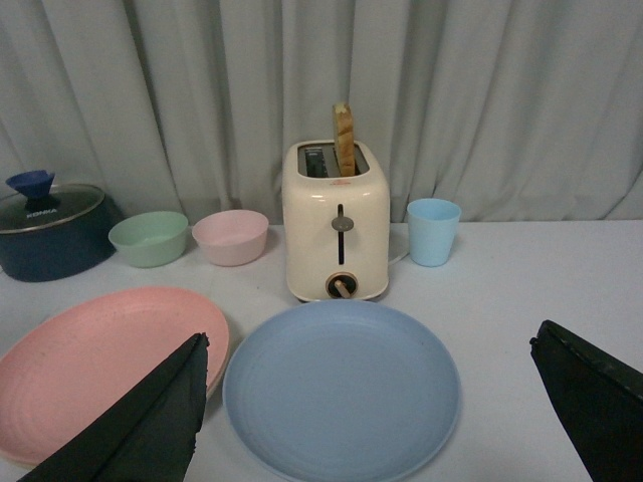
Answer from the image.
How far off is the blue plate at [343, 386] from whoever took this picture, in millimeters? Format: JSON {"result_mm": 399}
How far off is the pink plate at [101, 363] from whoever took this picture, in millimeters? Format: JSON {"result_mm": 433}
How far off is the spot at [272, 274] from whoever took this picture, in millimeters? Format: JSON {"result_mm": 585}
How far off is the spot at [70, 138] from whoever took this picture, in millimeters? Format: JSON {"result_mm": 614}
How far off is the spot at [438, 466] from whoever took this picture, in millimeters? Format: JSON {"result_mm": 332}
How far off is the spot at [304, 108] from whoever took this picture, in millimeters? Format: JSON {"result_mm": 587}
